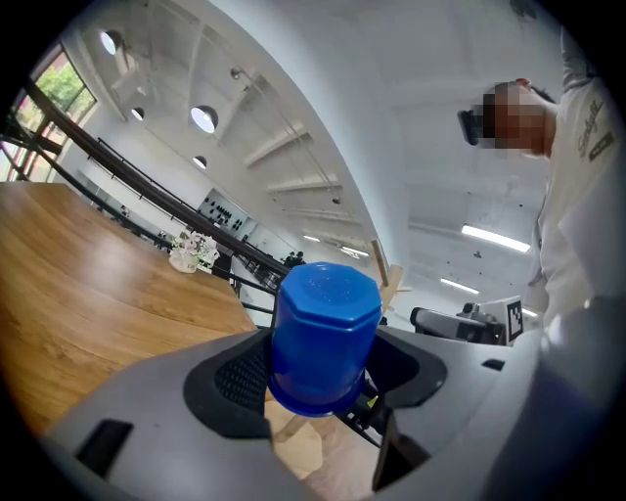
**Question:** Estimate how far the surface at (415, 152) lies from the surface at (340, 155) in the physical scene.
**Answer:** Close to 181 centimeters.

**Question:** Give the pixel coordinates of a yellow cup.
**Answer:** I can't spot any yellow cup.

